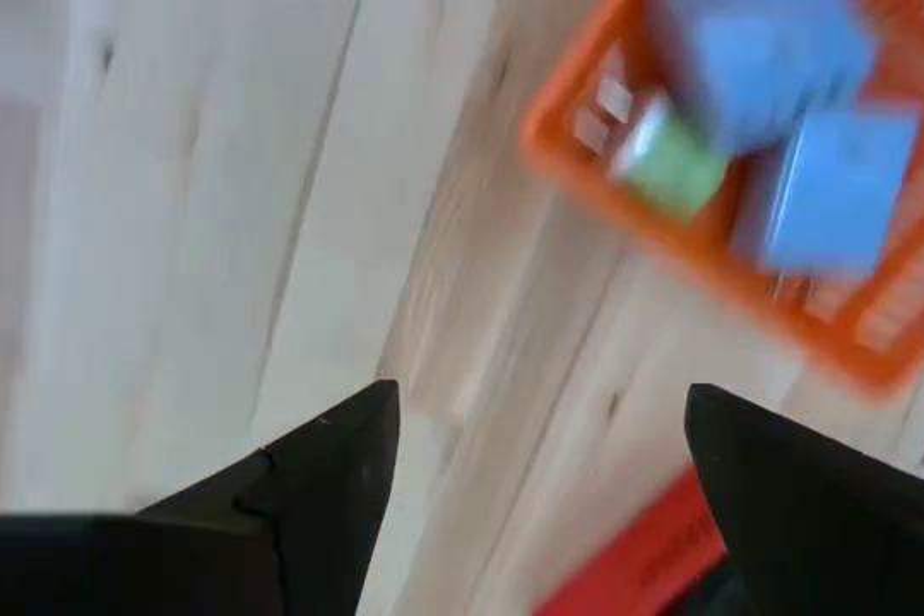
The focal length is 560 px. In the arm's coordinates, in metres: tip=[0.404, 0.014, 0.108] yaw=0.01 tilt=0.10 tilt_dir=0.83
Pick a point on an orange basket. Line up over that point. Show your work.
Orange basket: at (834, 291)
Going straight down, the gripper lands at: (498, 274)
Gap right in the image ~ 0.129 m
Gap up in the image ~ -0.004 m
Image right, in the arm's axes = (cos(yaw), sin(yaw)) = (cos(0.01), sin(0.01)) = (1.000, 0.010)
Image up, in the arm's axes = (-sin(yaw), cos(yaw)) = (-0.010, 1.000)
Move = gap right * image right + gap up * image up = 0.129 * (1.000, 0.010) + (-0.004) * (-0.010, 1.000) = (0.129, -0.003) m
Target = tip + move = (0.404, 0.014) + (0.129, -0.003) = (0.533, 0.011) m
Distance to move = sqrt(0.129**2 + (-0.003)**2) = 0.129 m
Lined up before moving (within 0.02 m)? 0.129 >= 0.02, so no
